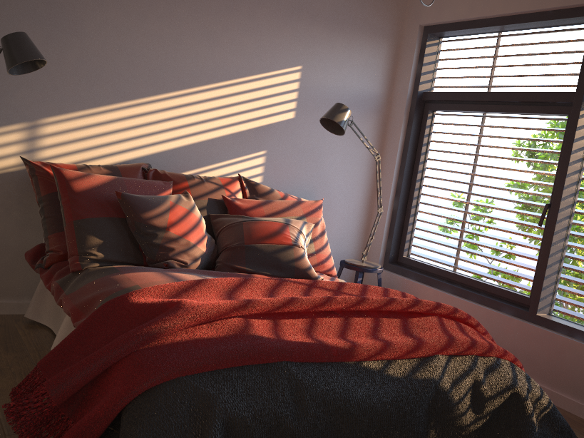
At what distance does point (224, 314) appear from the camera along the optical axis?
7.90ft

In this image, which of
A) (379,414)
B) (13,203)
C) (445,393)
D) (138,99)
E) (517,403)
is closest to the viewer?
(379,414)

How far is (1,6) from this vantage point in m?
3.69

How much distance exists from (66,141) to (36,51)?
848mm

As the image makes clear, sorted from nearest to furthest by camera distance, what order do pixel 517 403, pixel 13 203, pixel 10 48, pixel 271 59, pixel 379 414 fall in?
1. pixel 379 414
2. pixel 517 403
3. pixel 10 48
4. pixel 13 203
5. pixel 271 59

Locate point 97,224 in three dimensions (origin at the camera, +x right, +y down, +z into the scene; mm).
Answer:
(-1034, 31, 3415)

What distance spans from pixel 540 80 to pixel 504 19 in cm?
50

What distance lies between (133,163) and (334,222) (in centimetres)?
174

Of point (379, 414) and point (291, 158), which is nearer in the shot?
point (379, 414)

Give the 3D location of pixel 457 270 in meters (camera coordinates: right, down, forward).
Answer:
(1.23, 0.38, 4.64)

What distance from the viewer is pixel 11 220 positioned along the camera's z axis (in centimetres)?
387

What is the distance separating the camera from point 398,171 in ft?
16.7

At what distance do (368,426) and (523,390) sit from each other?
0.89 meters

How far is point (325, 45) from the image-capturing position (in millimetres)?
4789

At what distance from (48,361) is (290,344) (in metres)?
0.96

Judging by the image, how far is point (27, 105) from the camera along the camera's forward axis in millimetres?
3827

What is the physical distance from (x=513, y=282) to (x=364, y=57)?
2.08 metres

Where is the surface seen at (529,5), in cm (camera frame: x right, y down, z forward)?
(152, -136, 408)

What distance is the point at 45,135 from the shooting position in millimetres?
3899

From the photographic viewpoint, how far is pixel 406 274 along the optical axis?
4935 millimetres

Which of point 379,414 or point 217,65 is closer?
point 379,414

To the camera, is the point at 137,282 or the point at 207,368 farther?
the point at 137,282

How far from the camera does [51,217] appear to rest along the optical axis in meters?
3.59
